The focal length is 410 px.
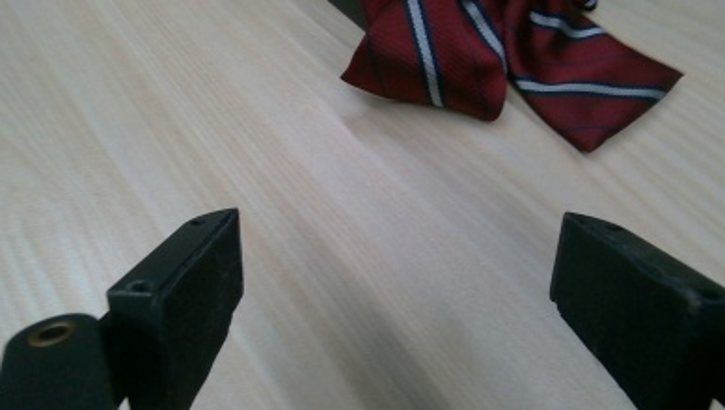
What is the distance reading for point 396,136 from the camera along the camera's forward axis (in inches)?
6.67

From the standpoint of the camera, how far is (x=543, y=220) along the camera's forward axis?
0.514 ft

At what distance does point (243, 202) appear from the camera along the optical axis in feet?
0.513

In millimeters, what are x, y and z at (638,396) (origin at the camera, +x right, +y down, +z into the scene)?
(48, 34, 71)

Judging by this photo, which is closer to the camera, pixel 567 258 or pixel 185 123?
pixel 567 258

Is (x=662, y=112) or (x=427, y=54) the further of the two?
(x=662, y=112)

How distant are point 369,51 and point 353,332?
0.102 metres

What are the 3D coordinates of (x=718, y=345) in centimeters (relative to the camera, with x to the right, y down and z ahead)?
(5.4, 2.1, 6.2)

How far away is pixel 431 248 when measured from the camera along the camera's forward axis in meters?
0.151

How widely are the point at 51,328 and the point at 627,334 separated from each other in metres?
0.096

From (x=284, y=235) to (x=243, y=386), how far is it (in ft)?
0.173

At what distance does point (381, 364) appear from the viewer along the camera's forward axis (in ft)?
0.443

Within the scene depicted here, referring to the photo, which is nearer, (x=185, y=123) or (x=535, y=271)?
(x=535, y=271)

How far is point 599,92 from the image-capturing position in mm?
168

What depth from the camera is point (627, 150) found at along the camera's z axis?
0.170m

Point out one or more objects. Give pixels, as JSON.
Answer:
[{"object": "red striped tie", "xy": [513, 41]}]

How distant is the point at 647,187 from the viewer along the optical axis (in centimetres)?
16.4

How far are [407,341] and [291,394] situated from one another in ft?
0.136
